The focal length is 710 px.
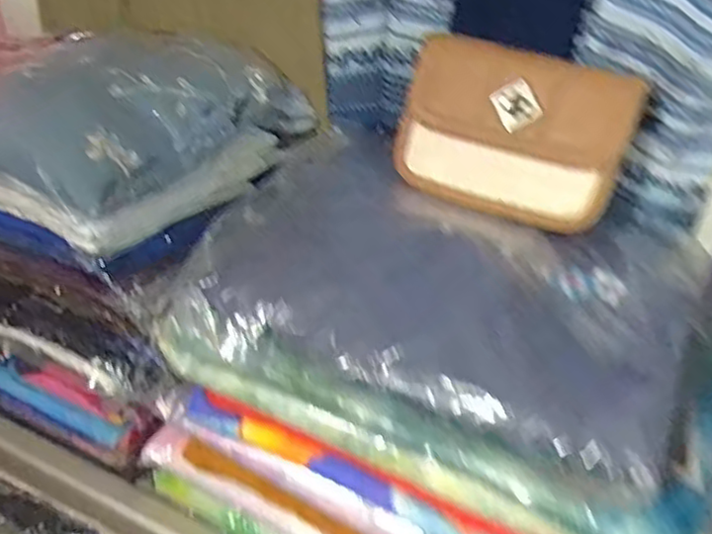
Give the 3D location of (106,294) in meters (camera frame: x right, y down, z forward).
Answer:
(-0.208, 0.023, 0.576)

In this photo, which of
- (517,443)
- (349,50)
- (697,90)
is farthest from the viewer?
(349,50)

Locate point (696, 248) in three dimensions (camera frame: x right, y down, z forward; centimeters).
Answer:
(31.4, -1.7, 67.5)

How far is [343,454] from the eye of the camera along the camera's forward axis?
0.562 meters

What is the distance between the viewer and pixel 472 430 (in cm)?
48.1

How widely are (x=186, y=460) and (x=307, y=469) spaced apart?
124 mm

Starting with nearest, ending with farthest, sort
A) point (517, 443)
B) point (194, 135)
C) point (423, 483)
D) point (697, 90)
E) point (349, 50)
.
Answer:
1. point (517, 443)
2. point (423, 483)
3. point (697, 90)
4. point (194, 135)
5. point (349, 50)

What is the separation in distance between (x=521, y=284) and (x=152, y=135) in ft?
1.126

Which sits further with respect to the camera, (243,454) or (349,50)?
(349,50)

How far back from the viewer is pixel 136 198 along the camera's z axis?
1.972ft

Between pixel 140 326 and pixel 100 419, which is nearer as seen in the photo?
pixel 140 326

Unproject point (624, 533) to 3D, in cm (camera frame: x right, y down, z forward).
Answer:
(17.2, 17.1, 46.5)

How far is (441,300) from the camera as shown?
0.537 m

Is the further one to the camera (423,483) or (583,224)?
(583,224)

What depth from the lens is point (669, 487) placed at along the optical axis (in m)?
0.454

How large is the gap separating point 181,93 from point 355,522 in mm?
398

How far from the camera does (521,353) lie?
0.512 meters

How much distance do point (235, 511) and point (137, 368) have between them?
0.514ft

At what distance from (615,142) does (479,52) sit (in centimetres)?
13.4

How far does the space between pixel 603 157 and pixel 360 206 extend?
0.672ft

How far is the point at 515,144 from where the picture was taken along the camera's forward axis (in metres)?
0.606

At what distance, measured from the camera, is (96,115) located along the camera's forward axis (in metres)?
0.587

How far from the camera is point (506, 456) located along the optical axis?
1.566ft
